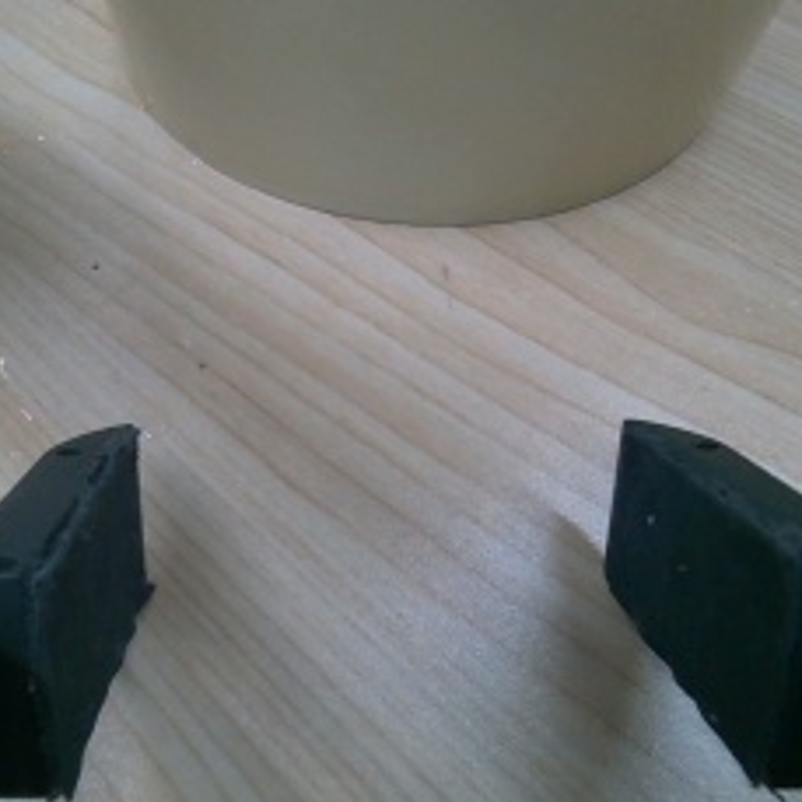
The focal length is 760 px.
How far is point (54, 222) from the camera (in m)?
0.14
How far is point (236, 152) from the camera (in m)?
0.14
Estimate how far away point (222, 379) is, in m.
0.12
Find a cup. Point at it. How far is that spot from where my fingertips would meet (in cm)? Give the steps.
Where the fingertips would meet: at (370, 464), depth ≈ 11.2 cm
Cup: at (429, 113), depth ≈ 11.8 cm
Ahead = object depth − fingertip depth = 11.8 − 11.2 = 0.6 cm
Right of the fingertips ≈ 1.0 cm
Down from the fingertips ≈ -5.4 cm
Total distance = √(ahead² + right² + down²) = √(0.6² + 1.0² + (-5.4)²) = 5.5 cm
